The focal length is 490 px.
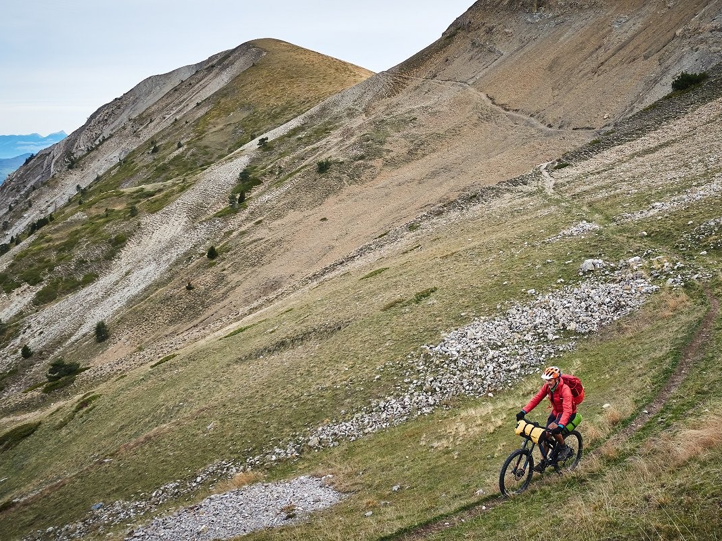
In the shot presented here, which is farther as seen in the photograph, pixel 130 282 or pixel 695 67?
pixel 130 282

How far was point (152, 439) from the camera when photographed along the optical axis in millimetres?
32242

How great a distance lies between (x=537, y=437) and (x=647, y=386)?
19.8 feet

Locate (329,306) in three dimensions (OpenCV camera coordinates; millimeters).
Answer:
(-2578, 3033, 41057)

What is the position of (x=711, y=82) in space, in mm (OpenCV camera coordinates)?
(39463, -21136, 53581)

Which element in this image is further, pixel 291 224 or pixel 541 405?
pixel 291 224

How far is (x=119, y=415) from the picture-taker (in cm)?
3978

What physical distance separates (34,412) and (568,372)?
57.9 m

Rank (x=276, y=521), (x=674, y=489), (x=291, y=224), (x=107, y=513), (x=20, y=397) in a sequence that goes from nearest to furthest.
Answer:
(x=674, y=489)
(x=276, y=521)
(x=107, y=513)
(x=20, y=397)
(x=291, y=224)

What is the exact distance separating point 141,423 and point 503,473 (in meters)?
31.2

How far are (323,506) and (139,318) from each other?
181ft

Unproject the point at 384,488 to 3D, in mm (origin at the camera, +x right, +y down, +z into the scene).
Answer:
(863, 8063, 18028)

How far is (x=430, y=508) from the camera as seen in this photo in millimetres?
14801

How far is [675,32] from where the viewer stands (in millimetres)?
68967

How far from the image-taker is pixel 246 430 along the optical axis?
27.9 metres

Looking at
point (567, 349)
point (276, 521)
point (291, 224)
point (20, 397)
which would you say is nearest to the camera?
point (276, 521)

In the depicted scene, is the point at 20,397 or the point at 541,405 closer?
the point at 541,405

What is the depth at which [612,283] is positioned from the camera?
2527cm

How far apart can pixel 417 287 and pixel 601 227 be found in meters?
13.5

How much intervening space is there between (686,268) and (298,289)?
40197 mm

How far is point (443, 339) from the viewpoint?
27179 mm

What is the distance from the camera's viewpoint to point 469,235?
45.7 m

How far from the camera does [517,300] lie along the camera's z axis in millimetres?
27570
